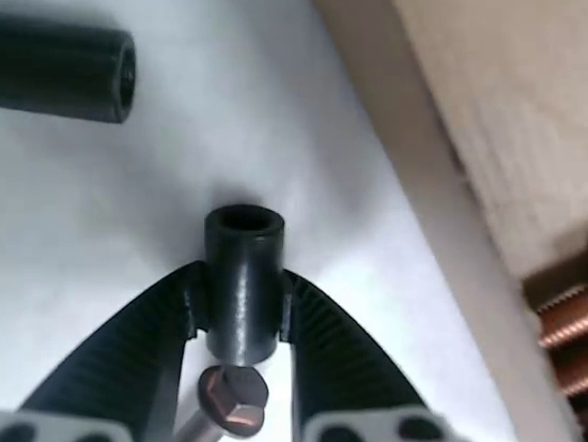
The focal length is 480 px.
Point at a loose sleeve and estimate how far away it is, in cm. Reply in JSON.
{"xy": [30, 63], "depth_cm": 7.9}
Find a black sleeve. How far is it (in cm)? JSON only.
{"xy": [244, 246], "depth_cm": 10.2}
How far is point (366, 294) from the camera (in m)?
0.117
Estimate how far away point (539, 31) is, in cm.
10.0
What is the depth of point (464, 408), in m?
0.131
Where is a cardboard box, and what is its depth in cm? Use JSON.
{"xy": [406, 161], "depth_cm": 9.7}
